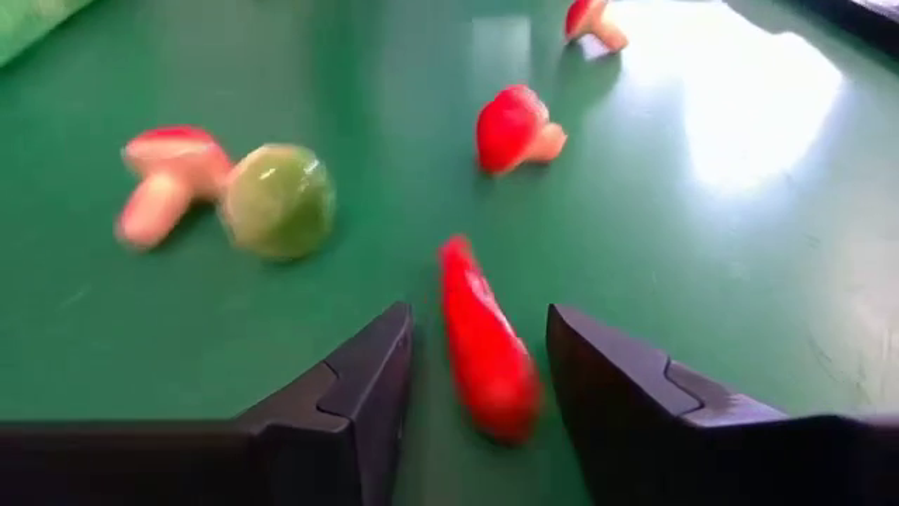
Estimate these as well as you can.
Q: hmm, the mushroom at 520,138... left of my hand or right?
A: Right
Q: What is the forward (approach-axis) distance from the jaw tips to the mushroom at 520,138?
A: 5.7cm
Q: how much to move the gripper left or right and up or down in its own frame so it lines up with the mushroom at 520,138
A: 1.3cm right / 3.8cm up
